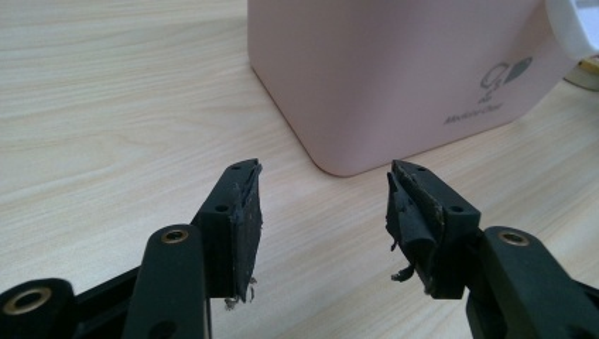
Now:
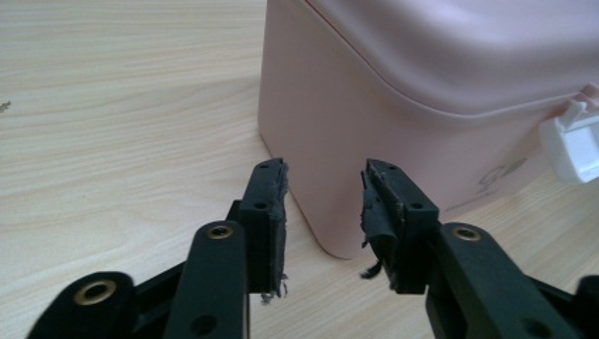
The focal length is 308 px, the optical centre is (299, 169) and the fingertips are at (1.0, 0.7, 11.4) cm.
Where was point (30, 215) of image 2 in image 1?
[11, 139]
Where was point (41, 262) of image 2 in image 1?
[25, 180]
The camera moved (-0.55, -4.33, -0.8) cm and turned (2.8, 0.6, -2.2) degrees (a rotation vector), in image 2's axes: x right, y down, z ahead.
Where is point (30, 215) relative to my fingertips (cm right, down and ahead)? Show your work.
Match in image 1: (11, 139)
Lens distortion: small
Corrected for the turn = (11, 139) rotated by (-2.8, -0.6, 2.2) degrees = (7, 143)
Parallax in y = 143 - 215 = -72 px
Pixels from centre = 143 - 169 = -26 px
Depth = (focal length * move down - pixels from centre * move ahead) / parallax = (308 * (-4.33) - (-26) * (-0.8)) / (-72) = (-1333.64 - 20.8) / (-72) = -1354.44 / (-72) = 18.8 cm
Right of the camera ~ -16.6 cm
Down from the camera ~ 2.8 cm
Offset = (right, down, depth) - fingertips = (-16.6, 2.8, 18.8) - (1.0, 0.7, 11.4) = (-17.6, 2.1, 7.4) cm
Between the fingers? no
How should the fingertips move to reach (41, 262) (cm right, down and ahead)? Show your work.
Match in image 1: (25, 180)
Lens distortion: small
Corrected for the turn = (25, 180) rotated by (-2.8, -0.6, 2.2) degrees = (18, 185)
Parallax in y = 185 - 262 = -77 px
Pixels from centre = 185 - 169 = 16 px
Depth = (focal length * move down - pixels from centre * move ahead) / parallax = (308 * (-4.33) - 16 * (-0.8)) / (-77) = (-1333.64 - (-12.8)) / (-77) = -1320.84 / (-77) = 17.2 cm
Right of the camera ~ -14.6 cm
Down from the camera ~ 5.2 cm
Offset = (right, down, depth) - fingertips = (-14.6, 5.2, 17.2) - (1.0, 0.7, 11.4) = (-15.6, 4.5, 5.8) cm
Between the fingers? no
